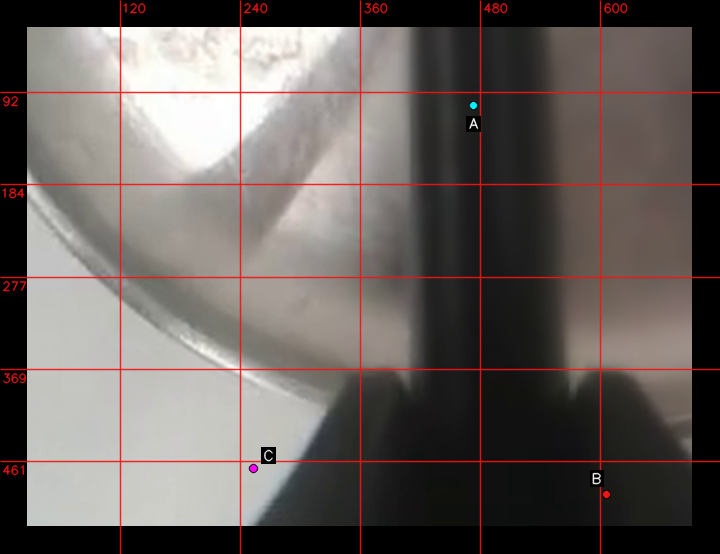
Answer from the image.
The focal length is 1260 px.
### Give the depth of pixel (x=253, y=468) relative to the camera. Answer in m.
0.243

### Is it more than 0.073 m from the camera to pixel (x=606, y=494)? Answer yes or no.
Yes.

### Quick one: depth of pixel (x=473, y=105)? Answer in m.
0.119

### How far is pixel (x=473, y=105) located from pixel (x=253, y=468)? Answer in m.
0.138

